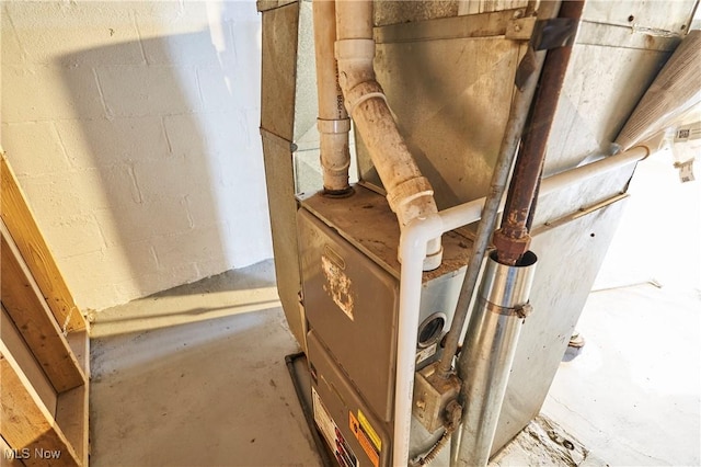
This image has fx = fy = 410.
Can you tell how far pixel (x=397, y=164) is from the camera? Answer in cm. 70.0 centimetres
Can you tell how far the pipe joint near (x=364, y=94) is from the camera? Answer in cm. 74.1 centimetres
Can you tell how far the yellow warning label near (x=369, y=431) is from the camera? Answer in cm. 92.9 centimetres
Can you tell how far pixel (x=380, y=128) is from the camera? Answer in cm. 72.5 centimetres
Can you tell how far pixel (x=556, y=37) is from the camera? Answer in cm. 53.4 centimetres
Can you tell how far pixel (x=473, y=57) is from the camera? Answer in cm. 71.4 centimetres
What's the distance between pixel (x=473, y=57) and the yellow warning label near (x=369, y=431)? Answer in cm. 80.4 centimetres
